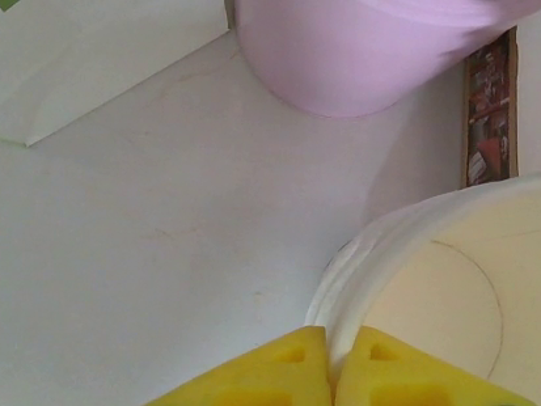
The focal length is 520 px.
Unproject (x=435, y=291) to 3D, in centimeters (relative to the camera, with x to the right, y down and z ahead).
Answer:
(5.3, 2.8, 16.2)

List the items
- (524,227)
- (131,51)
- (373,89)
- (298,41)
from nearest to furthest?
(524,227), (298,41), (373,89), (131,51)

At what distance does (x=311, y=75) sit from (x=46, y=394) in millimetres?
183

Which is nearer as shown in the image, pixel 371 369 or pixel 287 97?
pixel 371 369

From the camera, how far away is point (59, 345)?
0.806ft

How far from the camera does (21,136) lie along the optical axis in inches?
8.96

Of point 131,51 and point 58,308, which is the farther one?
point 58,308

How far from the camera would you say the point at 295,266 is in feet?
0.821

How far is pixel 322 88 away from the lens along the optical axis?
0.660 feet

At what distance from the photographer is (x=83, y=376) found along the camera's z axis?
24.6 cm

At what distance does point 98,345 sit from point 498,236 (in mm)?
186

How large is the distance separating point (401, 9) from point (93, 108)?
0.564ft

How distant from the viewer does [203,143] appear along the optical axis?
0.248 metres

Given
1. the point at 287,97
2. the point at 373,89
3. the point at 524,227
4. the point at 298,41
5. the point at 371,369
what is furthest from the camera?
the point at 287,97

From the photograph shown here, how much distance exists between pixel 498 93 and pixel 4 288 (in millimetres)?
237

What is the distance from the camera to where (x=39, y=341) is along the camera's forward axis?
0.805 feet

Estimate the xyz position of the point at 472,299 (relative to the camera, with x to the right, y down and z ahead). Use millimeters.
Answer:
(65, 31, 161)

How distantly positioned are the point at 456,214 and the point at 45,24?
0.142 m

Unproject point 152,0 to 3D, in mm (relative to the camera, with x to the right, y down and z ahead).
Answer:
(-42, -72, 184)

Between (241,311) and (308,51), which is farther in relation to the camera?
(241,311)

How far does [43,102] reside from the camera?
0.211 metres

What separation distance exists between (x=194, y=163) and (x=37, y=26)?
9.9 centimetres

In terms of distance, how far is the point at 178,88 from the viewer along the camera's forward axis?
24.8 cm
